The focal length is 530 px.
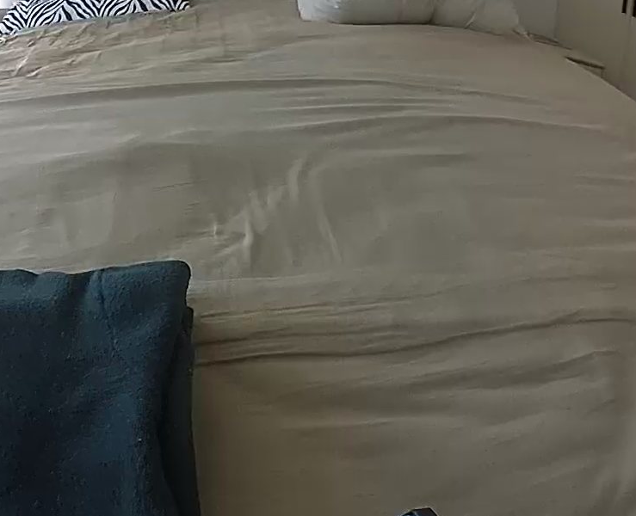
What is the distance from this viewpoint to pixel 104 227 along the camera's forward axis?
1.483ft

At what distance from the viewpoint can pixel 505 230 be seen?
506 mm

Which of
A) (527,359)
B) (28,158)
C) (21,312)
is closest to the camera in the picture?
(21,312)

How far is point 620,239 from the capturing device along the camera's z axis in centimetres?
52.6

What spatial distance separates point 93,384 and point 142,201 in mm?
268

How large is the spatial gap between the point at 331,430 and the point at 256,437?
0.144 ft

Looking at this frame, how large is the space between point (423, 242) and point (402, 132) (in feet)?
0.836

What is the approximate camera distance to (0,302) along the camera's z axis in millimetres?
300

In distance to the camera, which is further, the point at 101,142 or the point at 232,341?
the point at 101,142

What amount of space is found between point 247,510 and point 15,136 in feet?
2.029

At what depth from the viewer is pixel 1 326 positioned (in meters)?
0.284

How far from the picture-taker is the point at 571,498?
0.270 metres

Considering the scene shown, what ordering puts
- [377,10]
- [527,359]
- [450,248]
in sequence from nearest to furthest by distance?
[527,359] < [450,248] < [377,10]

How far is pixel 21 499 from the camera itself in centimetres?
19.9

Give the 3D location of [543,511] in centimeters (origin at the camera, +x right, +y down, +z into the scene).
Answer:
(13.8, 13.2, 26.3)

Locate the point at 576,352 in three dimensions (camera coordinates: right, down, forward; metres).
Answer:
(0.204, 0.060, 0.376)

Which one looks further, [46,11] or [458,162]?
[46,11]

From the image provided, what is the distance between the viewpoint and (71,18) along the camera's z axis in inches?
56.31

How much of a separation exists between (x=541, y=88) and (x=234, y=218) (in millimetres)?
788

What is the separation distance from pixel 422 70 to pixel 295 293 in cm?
71.9

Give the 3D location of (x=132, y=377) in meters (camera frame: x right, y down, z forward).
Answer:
(-0.095, 0.061, 0.258)

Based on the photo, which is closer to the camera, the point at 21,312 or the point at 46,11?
the point at 21,312

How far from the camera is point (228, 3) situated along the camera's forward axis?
1.532 m
